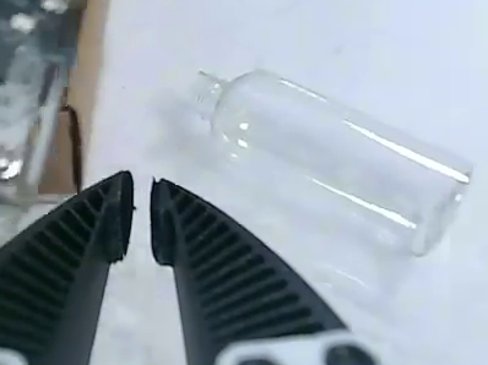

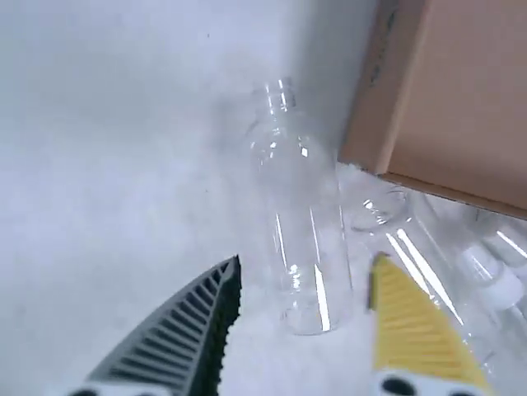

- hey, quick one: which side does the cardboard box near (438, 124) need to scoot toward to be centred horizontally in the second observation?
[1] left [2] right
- [1] left
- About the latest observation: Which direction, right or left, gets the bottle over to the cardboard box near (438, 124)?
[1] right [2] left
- [1] right
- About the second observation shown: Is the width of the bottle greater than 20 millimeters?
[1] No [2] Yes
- [2] Yes
